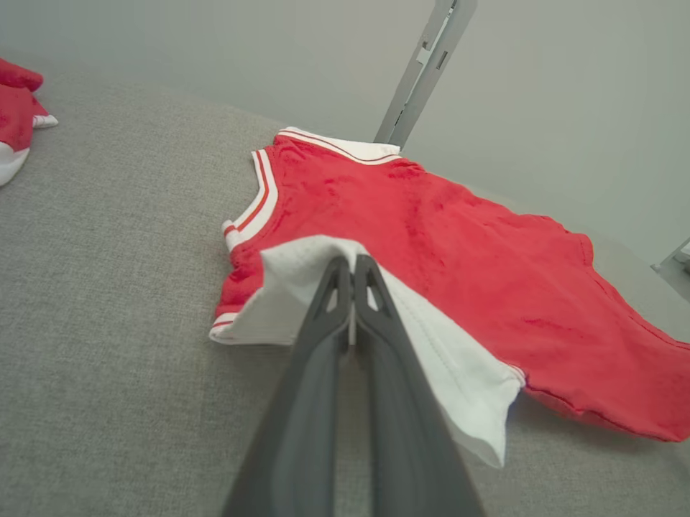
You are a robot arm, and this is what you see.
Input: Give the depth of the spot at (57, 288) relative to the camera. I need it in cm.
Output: 17.4 centimeters
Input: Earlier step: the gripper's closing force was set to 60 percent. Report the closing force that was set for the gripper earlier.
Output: The closing force was set to 60 percent.
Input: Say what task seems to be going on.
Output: The gripper seems to be picking up or folding a piece of clothing.
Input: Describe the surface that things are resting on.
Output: A grey, fabric-textured surface
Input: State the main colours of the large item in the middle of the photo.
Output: It is mostly red, with white parts and trim.
